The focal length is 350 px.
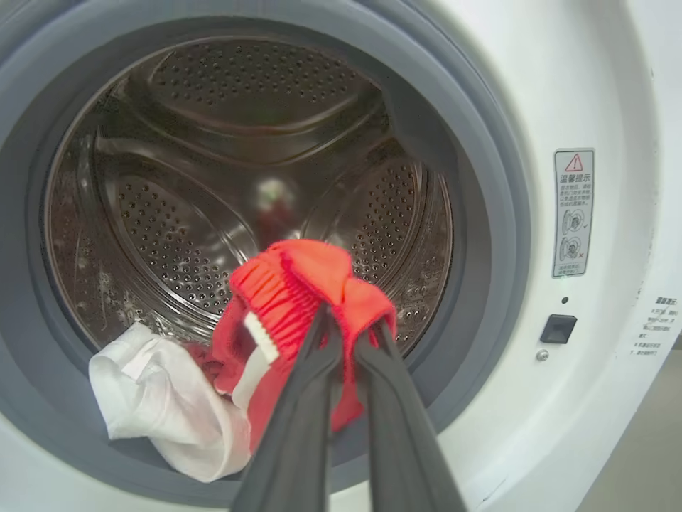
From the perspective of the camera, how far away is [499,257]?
21.1 centimetres

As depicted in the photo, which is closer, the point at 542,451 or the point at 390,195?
the point at 542,451

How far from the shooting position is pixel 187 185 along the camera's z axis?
507mm

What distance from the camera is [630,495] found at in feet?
2.14

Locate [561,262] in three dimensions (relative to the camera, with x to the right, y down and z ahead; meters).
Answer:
(0.143, 0.004, 0.221)

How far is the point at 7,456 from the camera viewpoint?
0.20 metres

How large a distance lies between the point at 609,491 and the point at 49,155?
101.3 cm

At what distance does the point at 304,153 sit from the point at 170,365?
32.9 centimetres

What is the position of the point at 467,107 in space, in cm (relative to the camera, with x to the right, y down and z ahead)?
(6.3, -7.3, 17.4)

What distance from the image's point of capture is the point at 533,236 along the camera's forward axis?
0.702ft

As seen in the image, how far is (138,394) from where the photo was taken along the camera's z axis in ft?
0.76

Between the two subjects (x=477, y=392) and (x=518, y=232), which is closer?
(x=518, y=232)

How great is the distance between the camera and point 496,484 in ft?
0.87

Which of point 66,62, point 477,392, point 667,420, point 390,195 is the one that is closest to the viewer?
point 66,62

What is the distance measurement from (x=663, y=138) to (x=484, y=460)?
0.829 ft

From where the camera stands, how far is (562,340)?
0.24 meters

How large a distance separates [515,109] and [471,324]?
0.439 ft
